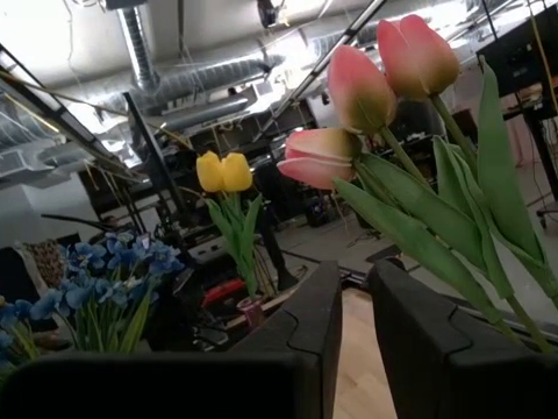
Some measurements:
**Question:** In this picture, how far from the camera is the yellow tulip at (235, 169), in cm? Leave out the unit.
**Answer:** 45.9

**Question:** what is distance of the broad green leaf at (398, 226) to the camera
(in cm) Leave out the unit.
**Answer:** 19.0

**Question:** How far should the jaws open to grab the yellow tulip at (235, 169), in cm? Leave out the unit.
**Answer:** 3.5

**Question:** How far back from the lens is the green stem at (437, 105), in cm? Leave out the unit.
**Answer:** 18.5

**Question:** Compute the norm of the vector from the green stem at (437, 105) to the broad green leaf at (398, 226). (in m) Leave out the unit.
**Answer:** 0.062

